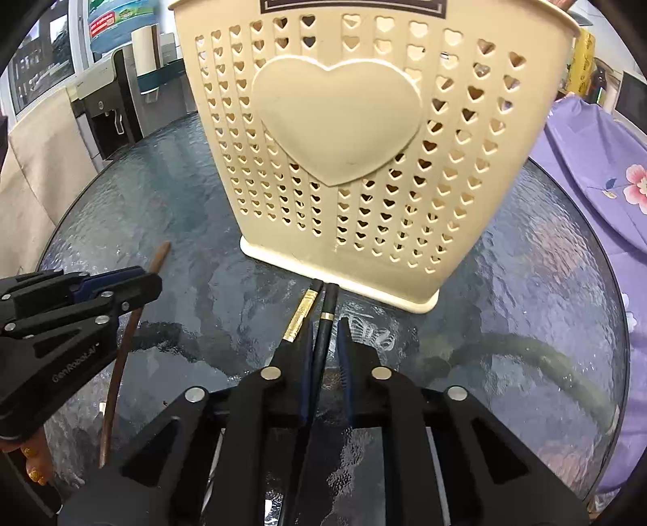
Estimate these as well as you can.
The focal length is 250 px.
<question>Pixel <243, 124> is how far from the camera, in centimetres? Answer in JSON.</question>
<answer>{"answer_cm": 8.6}</answer>
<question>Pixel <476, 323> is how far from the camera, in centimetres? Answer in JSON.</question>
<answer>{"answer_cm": 13.4}</answer>
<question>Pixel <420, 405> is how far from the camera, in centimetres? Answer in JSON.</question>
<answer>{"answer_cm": 6.1}</answer>
